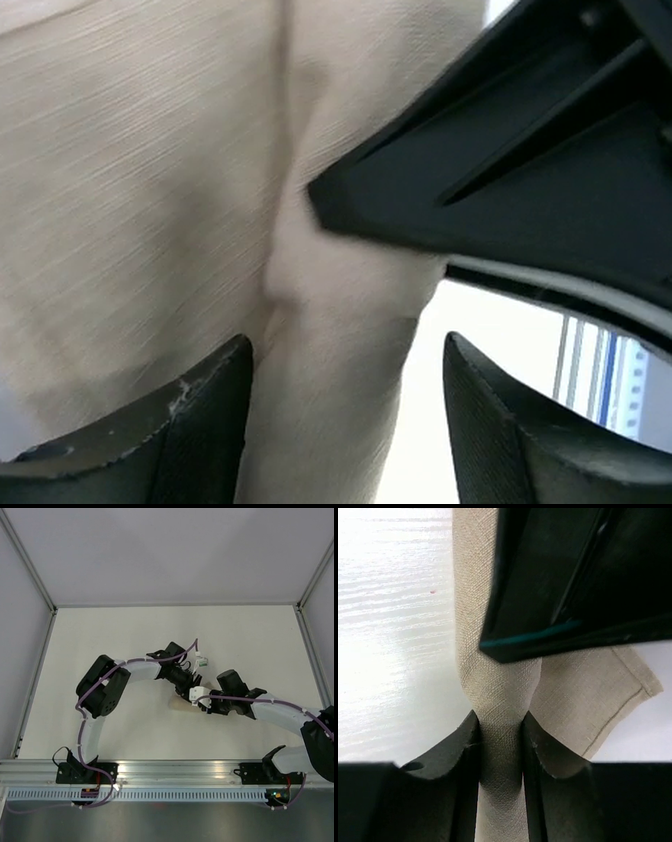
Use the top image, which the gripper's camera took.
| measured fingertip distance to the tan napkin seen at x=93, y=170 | 7.2 cm |
